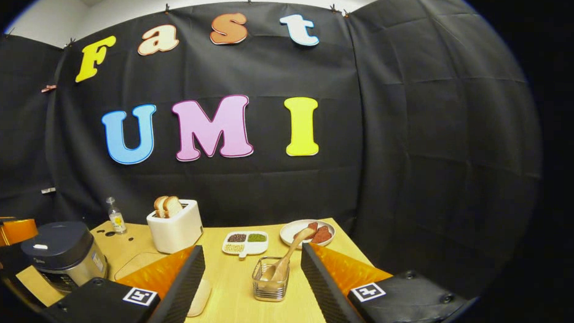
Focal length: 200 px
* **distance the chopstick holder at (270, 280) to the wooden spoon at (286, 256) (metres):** 0.08
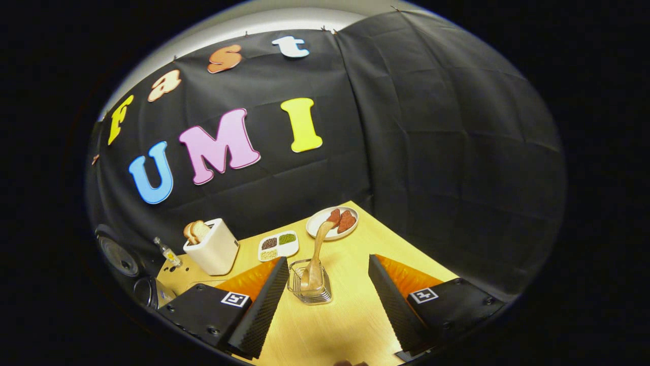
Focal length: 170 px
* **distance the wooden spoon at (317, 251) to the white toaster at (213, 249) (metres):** 0.38
